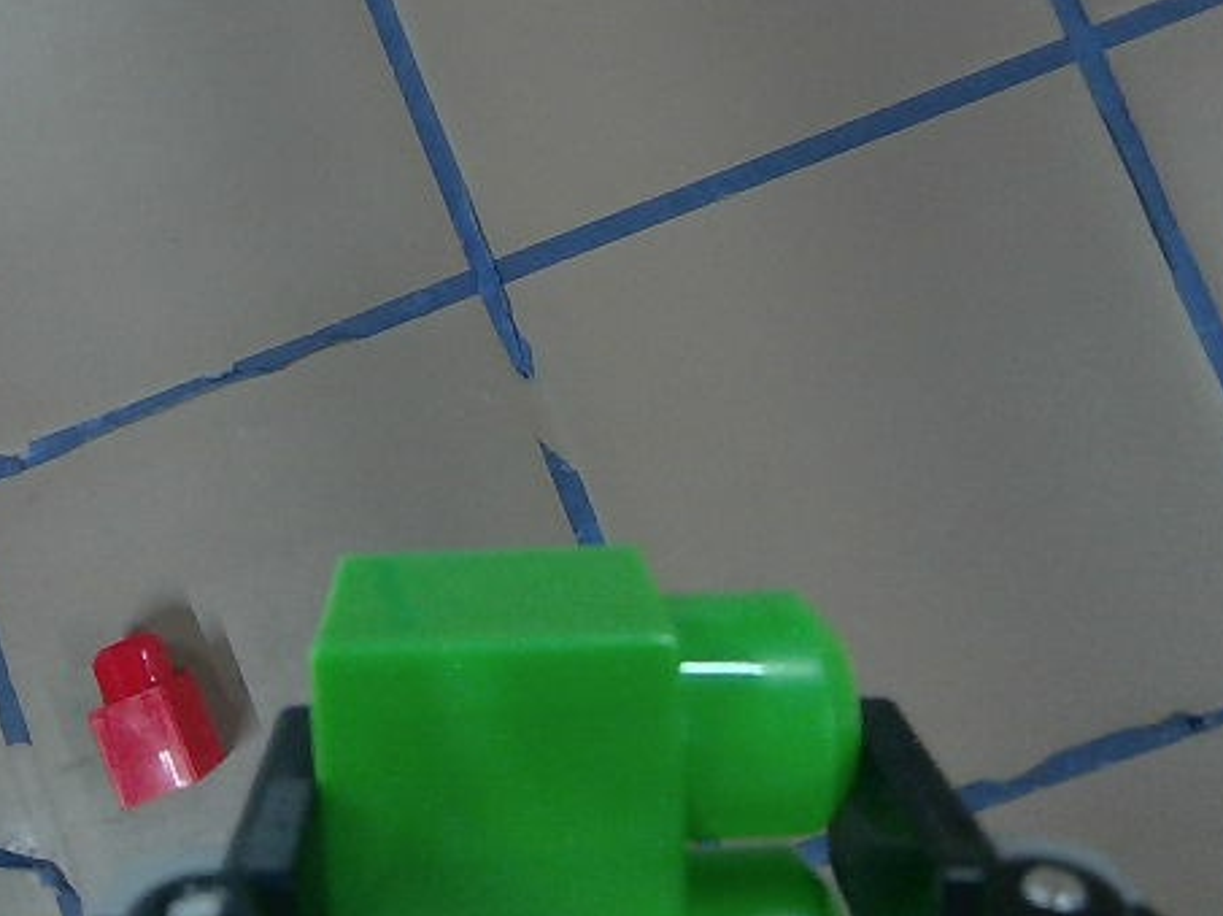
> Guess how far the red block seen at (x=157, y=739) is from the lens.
45.5 centimeters or so.
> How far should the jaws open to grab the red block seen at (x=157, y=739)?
Approximately 3.9 centimeters.
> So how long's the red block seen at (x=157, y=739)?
About 5.6 centimeters, I think.
